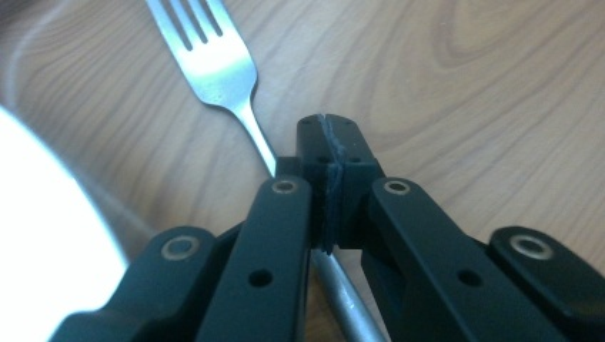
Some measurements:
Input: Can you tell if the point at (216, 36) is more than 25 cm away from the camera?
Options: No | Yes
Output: No
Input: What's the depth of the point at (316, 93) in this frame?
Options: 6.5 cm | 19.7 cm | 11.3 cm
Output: 11.3 cm
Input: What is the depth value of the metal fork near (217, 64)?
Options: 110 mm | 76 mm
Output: 110 mm
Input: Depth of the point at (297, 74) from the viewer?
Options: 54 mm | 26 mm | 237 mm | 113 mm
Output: 113 mm
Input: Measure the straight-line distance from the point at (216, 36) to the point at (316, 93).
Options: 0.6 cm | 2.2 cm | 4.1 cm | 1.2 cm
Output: 4.1 cm
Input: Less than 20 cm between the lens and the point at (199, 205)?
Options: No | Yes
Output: Yes
